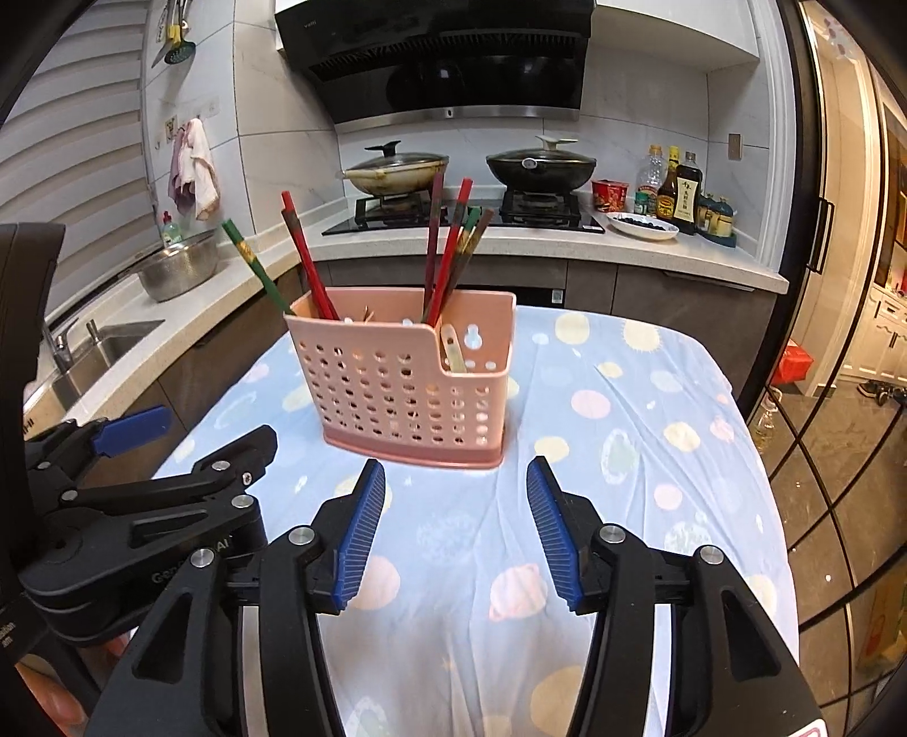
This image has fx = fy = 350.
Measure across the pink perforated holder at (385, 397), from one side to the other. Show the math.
True size: about 15.8 cm
Opposite edges: (391, 460), (402, 288)
Size in pixels = sqrt((402 - 391)^2 + (460 - 288)^2) = 172 px
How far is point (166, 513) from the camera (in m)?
0.070
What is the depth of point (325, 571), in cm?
6.8
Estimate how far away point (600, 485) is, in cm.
28.8
